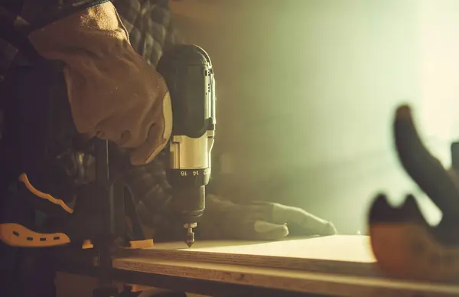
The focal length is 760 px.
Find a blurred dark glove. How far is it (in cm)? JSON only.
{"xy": [258, 220], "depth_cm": 100.4}
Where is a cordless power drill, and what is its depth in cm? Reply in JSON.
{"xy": [189, 130], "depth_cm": 90.2}
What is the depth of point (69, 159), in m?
0.95
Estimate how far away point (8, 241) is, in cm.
86.7
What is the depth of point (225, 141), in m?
1.25
